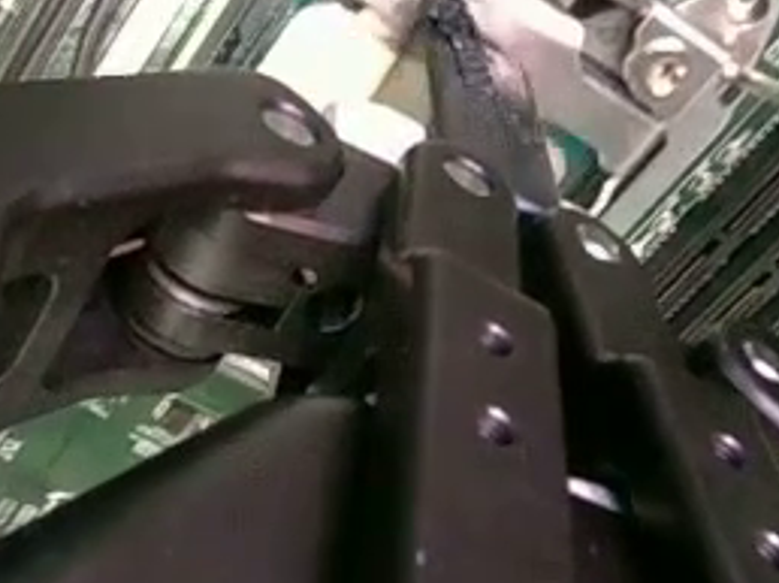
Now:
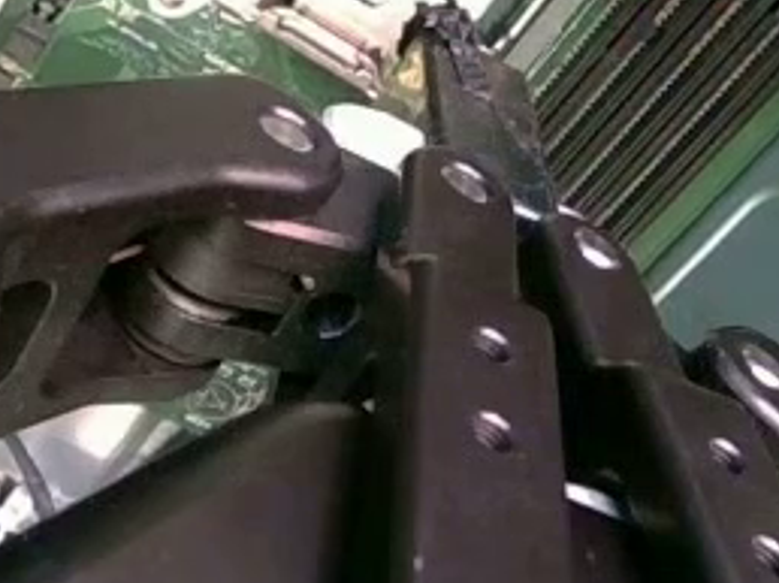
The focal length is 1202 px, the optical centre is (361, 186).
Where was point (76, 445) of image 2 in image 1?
out of view
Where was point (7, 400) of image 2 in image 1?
on the gripper
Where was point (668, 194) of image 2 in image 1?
hidden
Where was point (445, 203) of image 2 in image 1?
on the gripper
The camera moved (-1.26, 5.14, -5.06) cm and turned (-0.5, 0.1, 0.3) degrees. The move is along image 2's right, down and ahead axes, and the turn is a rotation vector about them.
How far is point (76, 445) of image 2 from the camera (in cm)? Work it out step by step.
Match in image 1: out of view, so can't triangulate
Estimated depth ≈ 31.3 cm
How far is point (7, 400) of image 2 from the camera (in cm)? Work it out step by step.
Match in image 1: it moves with the camera, so can't triangulate
Estimated depth ≈ 10.0 cm
